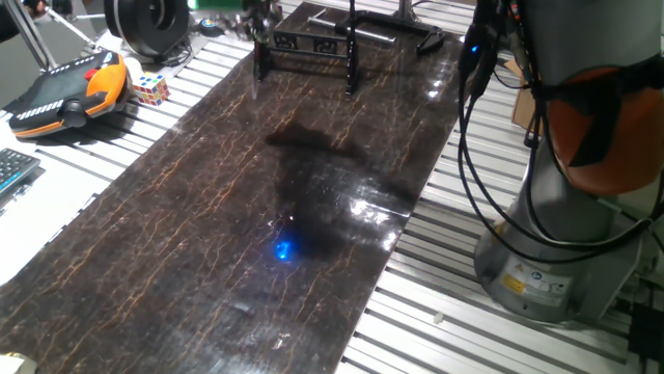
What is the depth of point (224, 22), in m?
0.864
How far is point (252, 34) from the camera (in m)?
0.923
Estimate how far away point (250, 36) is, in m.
0.911
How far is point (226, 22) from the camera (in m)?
0.868
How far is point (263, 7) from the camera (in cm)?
81.1
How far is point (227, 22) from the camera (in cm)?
87.0
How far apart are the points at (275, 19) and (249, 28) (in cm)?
8.2
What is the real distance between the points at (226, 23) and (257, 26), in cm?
6.1
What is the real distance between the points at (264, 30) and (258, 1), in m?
0.107
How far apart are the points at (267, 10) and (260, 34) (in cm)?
7.3
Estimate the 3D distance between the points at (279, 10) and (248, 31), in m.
0.087
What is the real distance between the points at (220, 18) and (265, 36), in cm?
9.6
